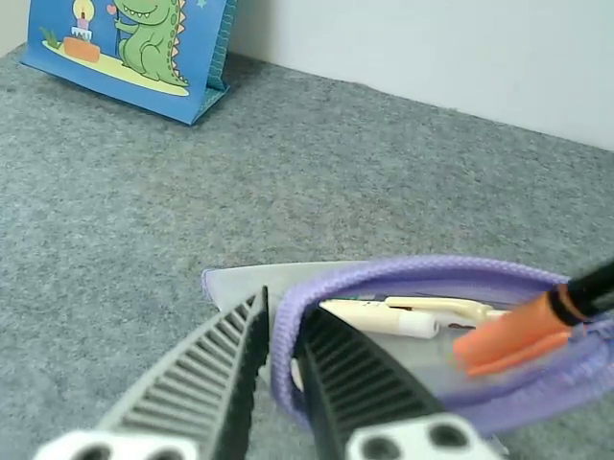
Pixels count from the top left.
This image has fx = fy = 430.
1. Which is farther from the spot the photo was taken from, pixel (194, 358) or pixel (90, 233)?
pixel (90, 233)
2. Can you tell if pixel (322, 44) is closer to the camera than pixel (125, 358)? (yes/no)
no
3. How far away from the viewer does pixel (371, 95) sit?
48.9 centimetres
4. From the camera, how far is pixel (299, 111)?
45.8 centimetres
